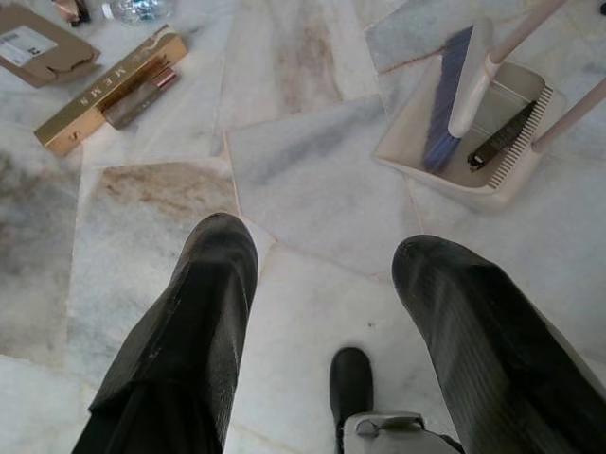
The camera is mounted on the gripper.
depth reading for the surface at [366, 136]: 78 cm.
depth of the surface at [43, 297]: 76 cm.
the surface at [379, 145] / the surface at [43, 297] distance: 74 cm.
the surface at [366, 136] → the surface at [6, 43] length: 80 cm.
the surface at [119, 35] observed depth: 87 cm.
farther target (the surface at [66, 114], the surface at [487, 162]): The surface at [66, 114].
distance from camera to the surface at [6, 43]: 83 cm.
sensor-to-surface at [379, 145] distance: 77 cm.
